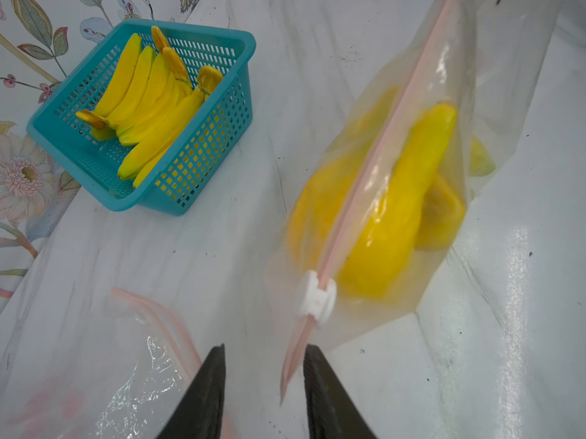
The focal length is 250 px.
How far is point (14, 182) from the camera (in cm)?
42.5
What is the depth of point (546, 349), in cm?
19.7
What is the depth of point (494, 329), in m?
0.211
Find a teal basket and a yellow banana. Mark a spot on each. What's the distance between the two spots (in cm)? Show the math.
Teal basket: at (172, 186), depth ≈ 30.9 cm
Yellow banana: at (120, 83), depth ≈ 44.6 cm
Difference across the image ≈ 23.5 cm
Depth difference = 44.6 − 30.9 = 13.7 cm
Total distance = √(difference across the image² + depth difference²) = √(23.5² + 13.7²) = 27.2 cm
